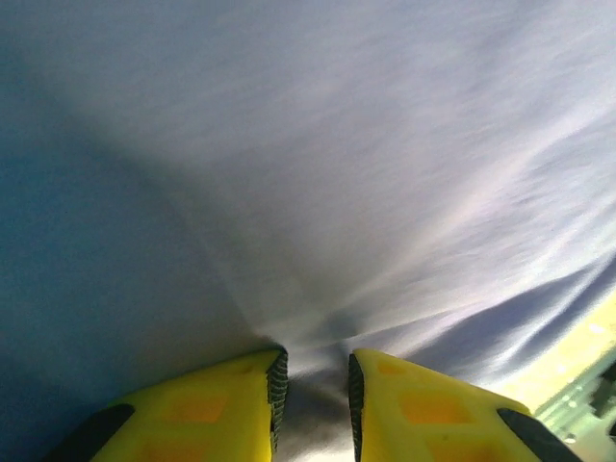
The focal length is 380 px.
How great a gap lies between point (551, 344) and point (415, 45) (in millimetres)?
174

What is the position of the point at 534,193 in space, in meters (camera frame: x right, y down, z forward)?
(0.066, -0.011, 0.108)

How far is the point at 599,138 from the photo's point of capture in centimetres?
10.9

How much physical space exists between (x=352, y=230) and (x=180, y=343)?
0.136ft

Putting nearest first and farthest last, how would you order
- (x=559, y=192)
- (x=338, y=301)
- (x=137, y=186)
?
1. (x=137, y=186)
2. (x=338, y=301)
3. (x=559, y=192)

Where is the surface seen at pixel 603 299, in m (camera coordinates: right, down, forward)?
(0.145, 0.034, 0.182)

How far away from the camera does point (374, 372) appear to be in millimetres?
76

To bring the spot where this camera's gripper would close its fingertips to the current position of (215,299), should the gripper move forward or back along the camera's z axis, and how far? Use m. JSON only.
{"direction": "back", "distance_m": 0.020}

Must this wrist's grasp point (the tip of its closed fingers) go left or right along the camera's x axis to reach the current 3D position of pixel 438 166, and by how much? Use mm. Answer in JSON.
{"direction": "right", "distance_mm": 28}

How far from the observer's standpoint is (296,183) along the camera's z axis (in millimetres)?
69

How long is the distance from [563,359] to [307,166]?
21.3 centimetres

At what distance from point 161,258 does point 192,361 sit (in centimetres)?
2.6

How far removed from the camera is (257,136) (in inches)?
2.46

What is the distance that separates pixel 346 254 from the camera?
0.271ft

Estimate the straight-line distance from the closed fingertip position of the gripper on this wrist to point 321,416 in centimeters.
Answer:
2.6

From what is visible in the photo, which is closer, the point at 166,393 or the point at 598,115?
the point at 166,393

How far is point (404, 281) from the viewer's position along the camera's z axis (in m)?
0.099

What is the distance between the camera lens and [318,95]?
0.210ft

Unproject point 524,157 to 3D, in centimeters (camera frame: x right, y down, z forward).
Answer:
(5.6, -1.9, 9.6)

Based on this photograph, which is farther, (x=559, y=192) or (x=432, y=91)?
(x=559, y=192)

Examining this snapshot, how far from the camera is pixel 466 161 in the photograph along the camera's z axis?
0.086 meters

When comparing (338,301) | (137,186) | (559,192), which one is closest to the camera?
(137,186)

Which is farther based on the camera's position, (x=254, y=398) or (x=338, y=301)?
(x=338, y=301)

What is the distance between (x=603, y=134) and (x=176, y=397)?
133 mm

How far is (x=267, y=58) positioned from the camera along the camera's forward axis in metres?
0.058

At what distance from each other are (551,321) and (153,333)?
168 millimetres

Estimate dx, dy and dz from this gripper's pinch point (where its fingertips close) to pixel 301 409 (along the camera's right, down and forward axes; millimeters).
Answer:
(-3, 15, 10)
